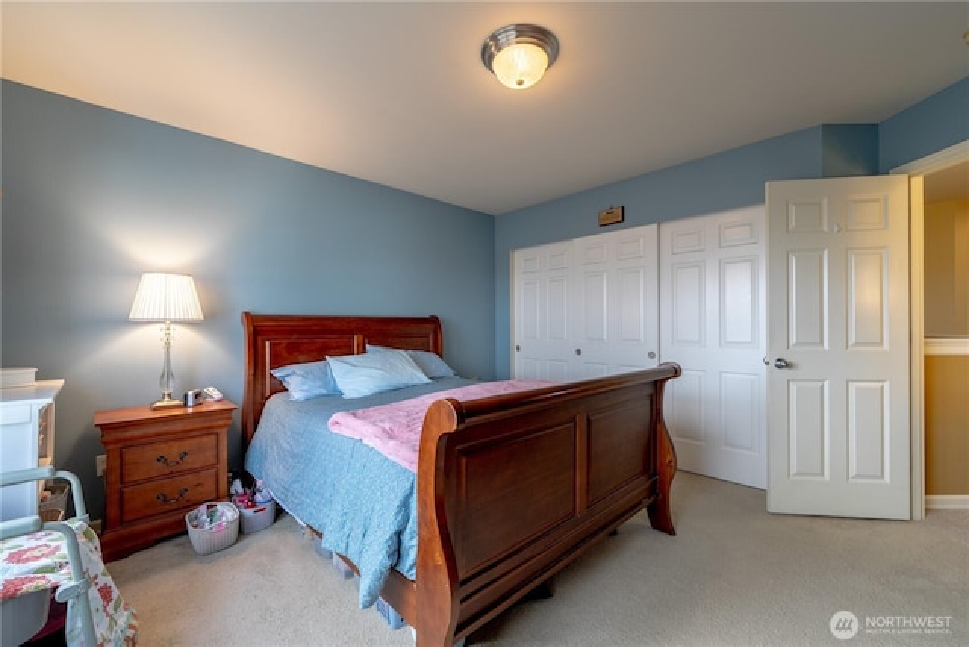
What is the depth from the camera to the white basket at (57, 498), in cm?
197.5
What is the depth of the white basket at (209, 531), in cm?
204.9
